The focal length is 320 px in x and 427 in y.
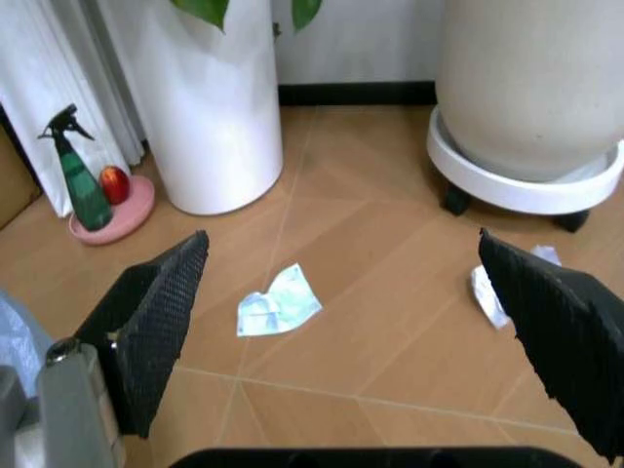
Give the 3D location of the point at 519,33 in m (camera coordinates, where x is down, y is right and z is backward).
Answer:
(-0.247, 0.341, -0.508)

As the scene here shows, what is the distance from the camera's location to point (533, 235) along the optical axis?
67.4cm

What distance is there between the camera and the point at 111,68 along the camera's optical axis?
905mm

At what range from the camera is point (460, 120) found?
25.96 inches

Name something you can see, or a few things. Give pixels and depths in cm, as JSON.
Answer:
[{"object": "flat white paper", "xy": [278, 300], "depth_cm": 61.1}, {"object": "green spray bottle", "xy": [80, 179], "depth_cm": 76.5}]

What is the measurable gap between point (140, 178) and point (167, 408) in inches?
22.29

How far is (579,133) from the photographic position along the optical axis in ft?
1.755

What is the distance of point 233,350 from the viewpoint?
1.885ft

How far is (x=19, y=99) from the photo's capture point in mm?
735

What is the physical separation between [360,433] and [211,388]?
0.831 feet

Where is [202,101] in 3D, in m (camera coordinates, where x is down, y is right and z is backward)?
(-0.212, -0.225, -0.662)

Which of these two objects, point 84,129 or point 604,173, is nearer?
point 604,173

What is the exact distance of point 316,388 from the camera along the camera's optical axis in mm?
519

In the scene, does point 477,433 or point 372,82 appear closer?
point 477,433

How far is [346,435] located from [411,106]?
869 mm

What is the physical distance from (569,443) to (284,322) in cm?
45.0

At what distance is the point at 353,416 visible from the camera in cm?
48.6

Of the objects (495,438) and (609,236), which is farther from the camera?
(609,236)
